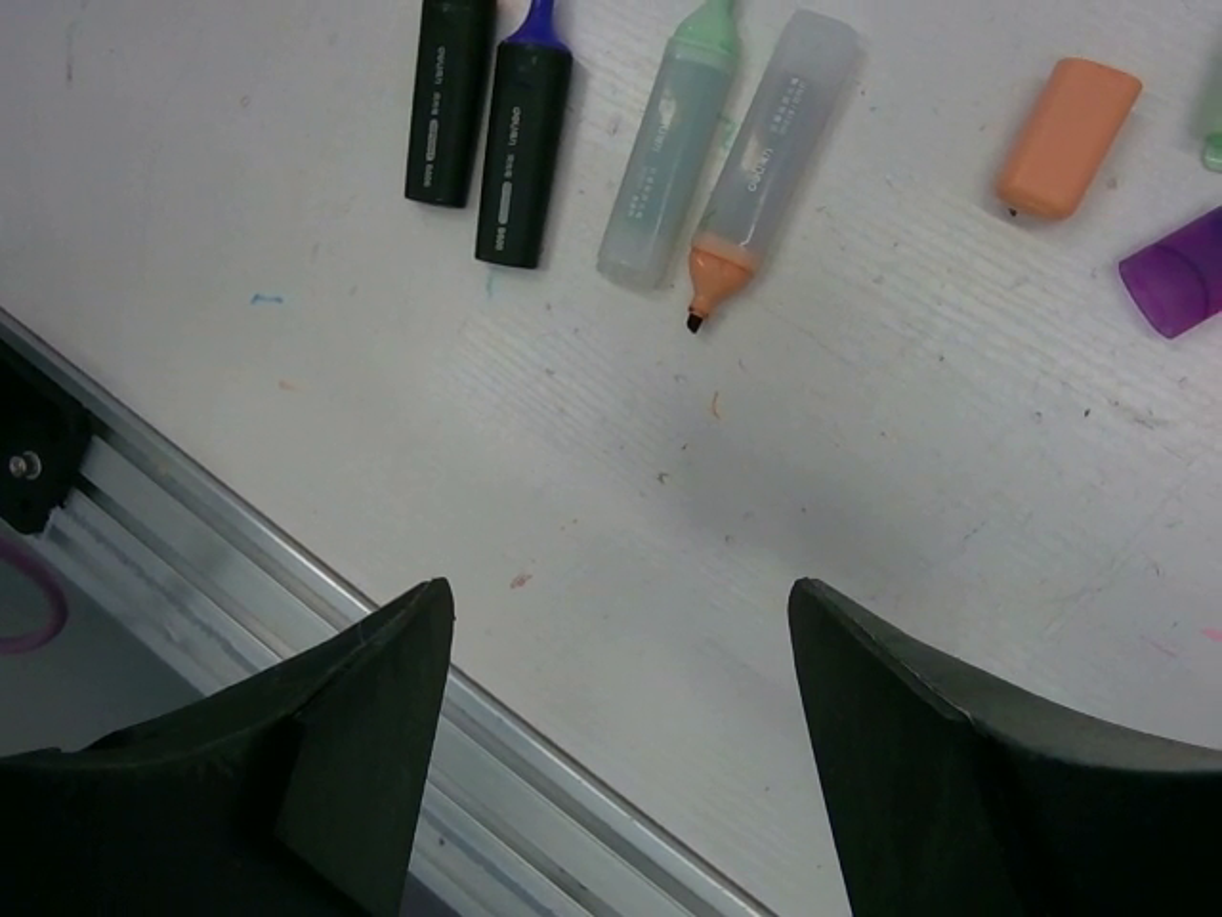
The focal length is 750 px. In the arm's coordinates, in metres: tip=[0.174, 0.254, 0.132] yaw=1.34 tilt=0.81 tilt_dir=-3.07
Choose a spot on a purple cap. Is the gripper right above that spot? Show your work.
Purple cap: at (1173, 277)
Where the gripper would land: (727, 483)
Error right in the image ≈ 0.128 m
Error up in the image ≈ 0.065 m
Image right, in the arm's axes = (cos(yaw), sin(yaw)) = (cos(1.34), sin(1.34)) = (0.229, 0.973)
Image up, in the arm's axes = (-sin(yaw), cos(yaw)) = (-0.973, 0.229)
Move = error right × image right + error up × image up = 0.128 × (0.229, 0.973) + 0.065 × (-0.973, 0.229) = (-0.034, 0.139) m
Target = tip + move = (0.174, 0.254) + (-0.034, 0.139) = (0.140, 0.393) m
Length of the move = √((-0.034)² + 0.139²) = 0.143 m
Lined up (within 0.02 m)? 0.143 ≥ 0.02, so no
